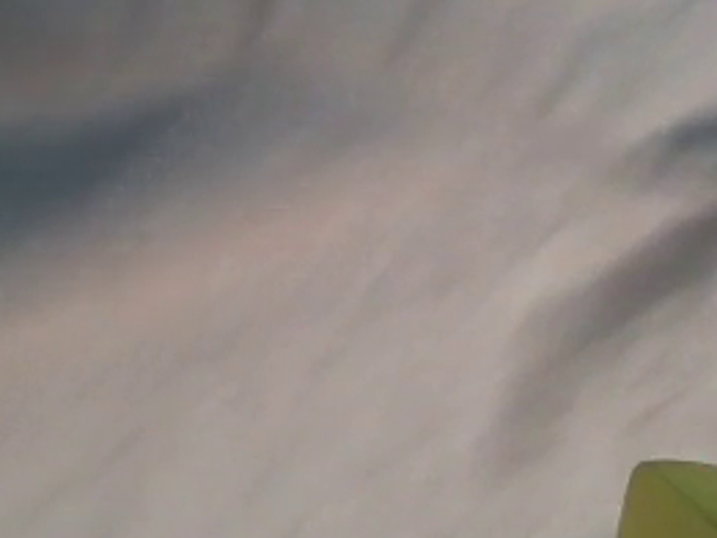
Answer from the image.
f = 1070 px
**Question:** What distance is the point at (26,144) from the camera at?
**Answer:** 151 millimetres

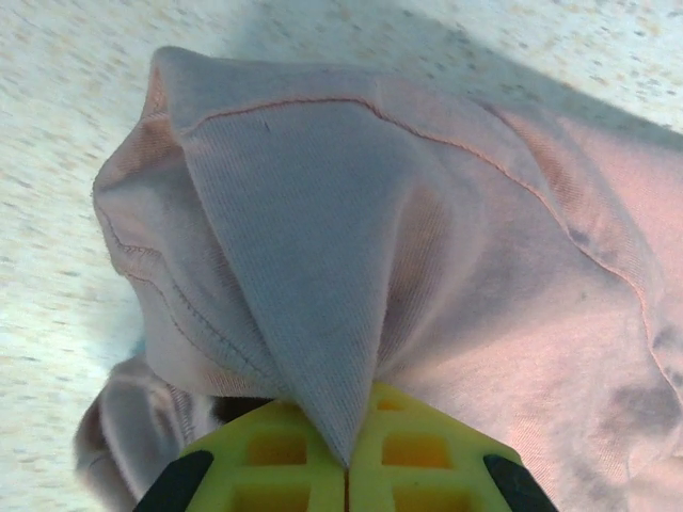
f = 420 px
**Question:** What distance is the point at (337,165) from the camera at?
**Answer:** 95 millimetres

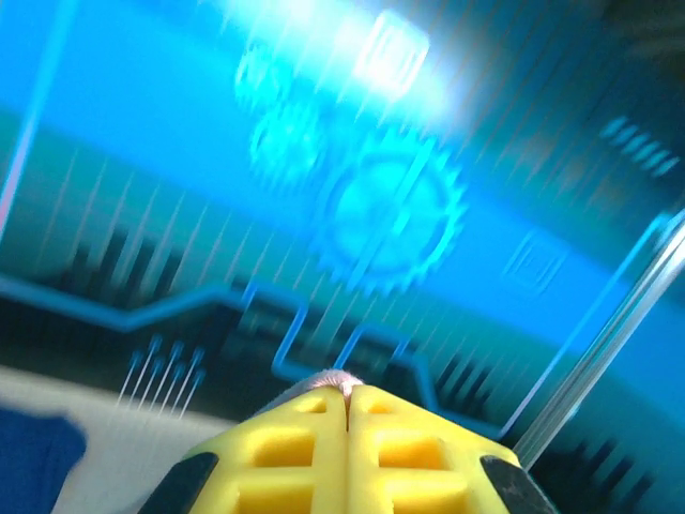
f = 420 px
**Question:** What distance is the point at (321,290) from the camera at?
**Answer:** 740 millimetres

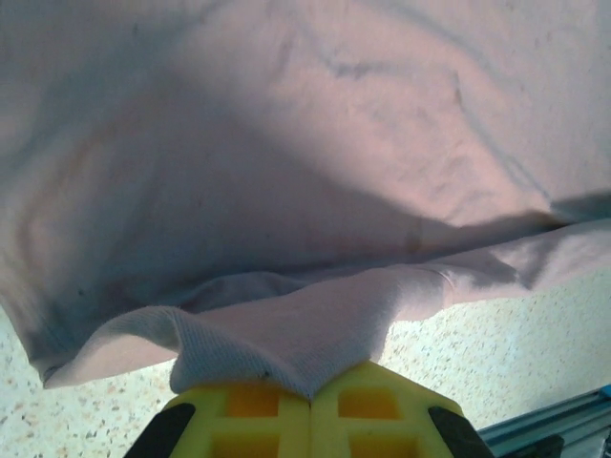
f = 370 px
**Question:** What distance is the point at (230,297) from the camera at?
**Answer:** 213 millimetres

